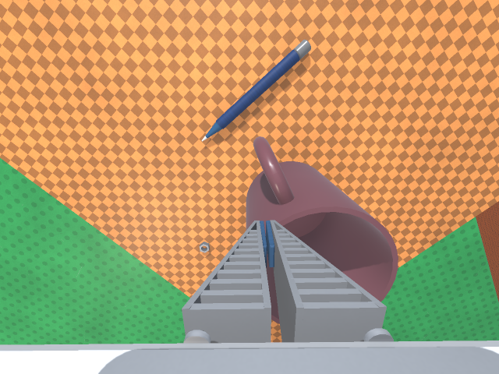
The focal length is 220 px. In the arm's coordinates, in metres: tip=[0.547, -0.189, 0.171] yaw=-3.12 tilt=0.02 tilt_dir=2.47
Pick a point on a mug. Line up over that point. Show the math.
Mug: pixel (323, 229)
Where the gripper would land: (255, 171)
Gap right in the image ~ 0.066 m
Gap up in the image ~ -0.055 m
Image right, in the arm's axes = (cos(yaw), sin(yaw)) = (cos(-3.12), sin(-3.12)) = (-1.000, -0.022)
Image up, in the arm's axes = (-sin(yaw), cos(yaw)) = (0.022, -1.000)
Move = gap right * image right + gap up * image up = 0.066 * (-1.000, -0.022) + (-0.055) * (0.022, -1.000) = (-0.067, 0.054) m
Goal = tip + move = (0.547, -0.189) + (-0.067, 0.054) = (0.480, -0.135) m
Distance to move = sqrt((-0.067)**2 + 0.054**2) = 0.086 m
Lined up already (within 0.02 m)? 0.086 >= 0.02, so no
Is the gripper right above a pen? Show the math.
Pen: pixel (260, 87)
Where the gripper would land: (255, 171)
Gap right in the image ~ 0.005 m
Gap up in the image ~ 0.074 m
Image right, in the arm's axes = (cos(yaw), sin(yaw)) = (cos(-3.12), sin(-3.12)) = (-1.000, -0.022)
Image up, in the arm's axes = (-sin(yaw), cos(yaw)) = (0.022, -1.000)
Move = gap right * image right + gap up * image up = 0.005 * (-1.000, -0.022) + 0.074 * (0.022, -1.000) = (-0.003, -0.074) m
Goal = tip + move = (0.547, -0.189) + (-0.003, -0.074) = (0.544, -0.263) m
Distance to move = sqrt((-0.003)**2 + (-0.074)**2) = 0.074 m
Lined up (within 0.02 m)? 0.074 >= 0.02, so no
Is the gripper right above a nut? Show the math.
Nut: pixel (204, 245)
Where the gripper would land: (255, 171)
Gap right in the image ~ -0.055 m
Gap up in the image ~ -0.077 m
Image right, in the arm's axes = (cos(yaw), sin(yaw)) = (cos(-3.12), sin(-3.12)) = (-1.000, -0.022)
Image up, in the arm's axes = (-sin(yaw), cos(yaw)) = (0.022, -1.000)
Move = gap right * image right + gap up * image up = -0.055 * (-1.000, -0.022) + (-0.077) * (0.022, -1.000) = (0.053, 0.078) m
Goal = tip + move = (0.547, -0.189) + (0.053, 0.078) = (0.600, -0.111) m
Distance to move = sqrt(0.053**2 + 0.078**2) = 0.094 m
Lined up (within 0.02 m)? 0.094 >= 0.02, so no
